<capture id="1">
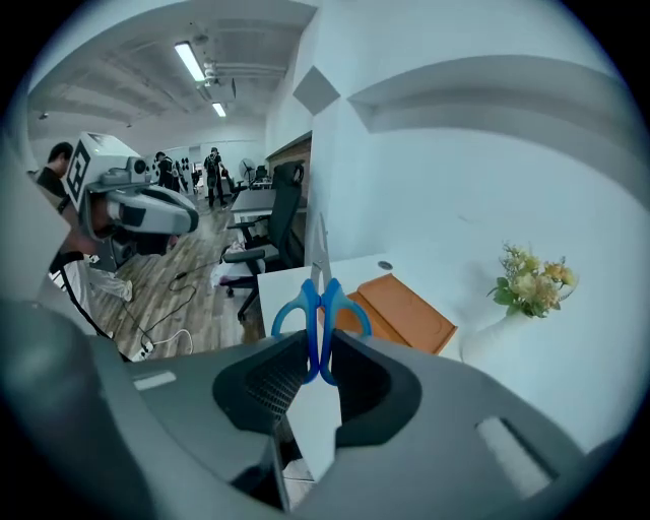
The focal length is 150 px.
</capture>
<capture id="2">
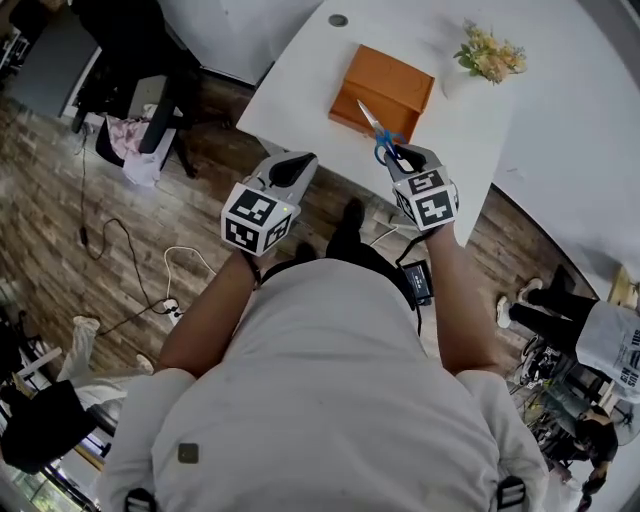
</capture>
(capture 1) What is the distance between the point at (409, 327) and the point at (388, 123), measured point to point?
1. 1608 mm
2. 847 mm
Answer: 2. 847 mm
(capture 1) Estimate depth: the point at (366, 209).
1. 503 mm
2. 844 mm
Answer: 2. 844 mm
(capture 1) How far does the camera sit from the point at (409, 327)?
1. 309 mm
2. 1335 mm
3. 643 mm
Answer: 1. 309 mm
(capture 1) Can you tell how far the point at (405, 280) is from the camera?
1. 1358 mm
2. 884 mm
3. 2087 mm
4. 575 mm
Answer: 4. 575 mm
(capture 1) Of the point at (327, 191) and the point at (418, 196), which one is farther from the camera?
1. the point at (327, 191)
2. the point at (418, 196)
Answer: 1. the point at (327, 191)
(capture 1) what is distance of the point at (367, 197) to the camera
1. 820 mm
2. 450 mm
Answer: 1. 820 mm
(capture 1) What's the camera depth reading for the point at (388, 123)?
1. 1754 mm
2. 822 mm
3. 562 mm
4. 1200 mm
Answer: 3. 562 mm
